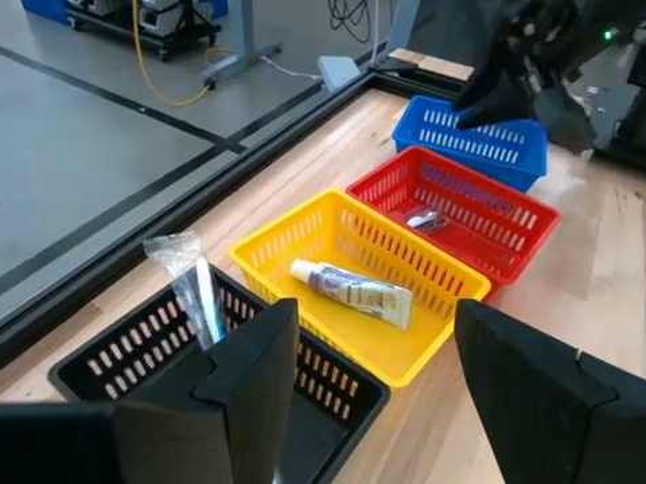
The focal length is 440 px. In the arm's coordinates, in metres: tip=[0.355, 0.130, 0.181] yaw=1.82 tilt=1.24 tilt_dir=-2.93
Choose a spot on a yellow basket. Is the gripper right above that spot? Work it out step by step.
Yellow basket: pixel (334, 233)
Going straight down, the gripper lands: below the image
Gap right in the image ~ -0.002 m
Gap up in the image ~ 0.227 m
Image right, in the arm's axes = (cos(yaw), sin(yaw)) = (cos(1.82), sin(1.82)) = (-0.247, 0.969)
Image up, in the arm's axes = (-sin(yaw), cos(yaw)) = (-0.969, -0.247)
Move = gap right * image right + gap up * image up = -0.002 * (-0.247, 0.969) + 0.227 * (-0.969, -0.247) = (-0.219, -0.058) m
New position = tip + move = (0.355, 0.130) + (-0.219, -0.058) = (0.136, 0.072) m
Length of the move = sqrt((-0.219)**2 + (-0.058)**2) = 0.227 m
Lined up (within 0.02 m)? 0.227 >= 0.02, so no
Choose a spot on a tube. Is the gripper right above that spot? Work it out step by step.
Tube: pixel (377, 297)
Going straight down, the gripper lands: below the image
Gap right in the image ~ 0.031 m
Gap up in the image ~ 0.155 m
Image right, in the arm's axes = (cos(yaw), sin(yaw)) = (cos(1.82), sin(1.82)) = (-0.247, 0.969)
Image up, in the arm's axes = (-sin(yaw), cos(yaw)) = (-0.969, -0.247)
Move = gap right * image right + gap up * image up = 0.031 * (-0.247, 0.969) + 0.155 * (-0.969, -0.247) = (-0.158, -0.008) m
New position = tip + move = (0.355, 0.130) + (-0.158, -0.008) = (0.197, 0.122) m
Length of the move = sqrt((-0.158)**2 + (-0.008)**2) = 0.158 m
Lined up (within 0.02 m)? 0.158 >= 0.02, so no
